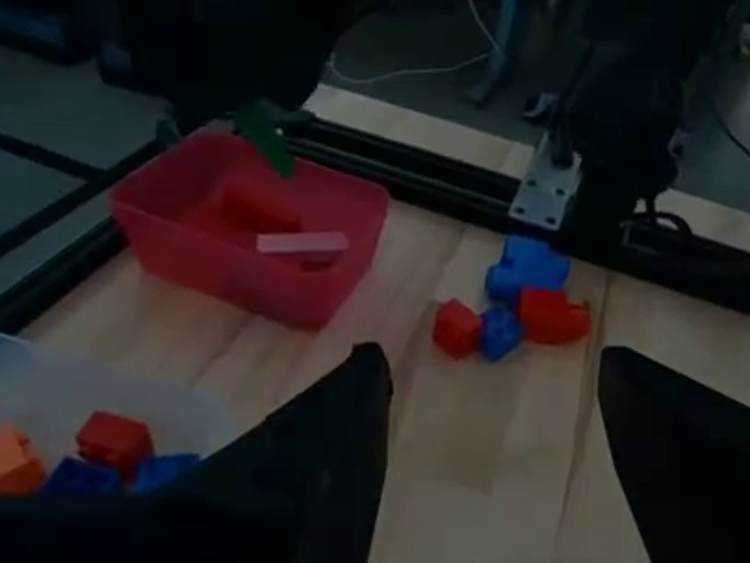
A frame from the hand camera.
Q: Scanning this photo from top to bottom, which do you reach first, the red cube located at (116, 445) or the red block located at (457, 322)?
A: the red block
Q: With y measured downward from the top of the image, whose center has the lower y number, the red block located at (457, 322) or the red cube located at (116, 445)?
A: the red block
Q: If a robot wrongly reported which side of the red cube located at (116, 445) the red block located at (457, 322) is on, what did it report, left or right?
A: left
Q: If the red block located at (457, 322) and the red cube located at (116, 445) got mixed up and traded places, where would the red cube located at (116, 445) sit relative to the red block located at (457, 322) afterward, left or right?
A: right
